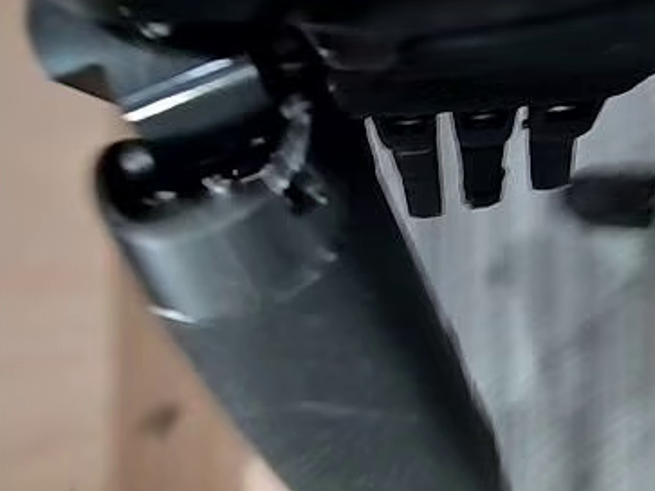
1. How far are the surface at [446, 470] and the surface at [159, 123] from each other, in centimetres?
5.8 centimetres
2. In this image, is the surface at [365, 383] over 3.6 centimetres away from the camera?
yes
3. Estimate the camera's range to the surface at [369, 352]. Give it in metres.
0.066 metres
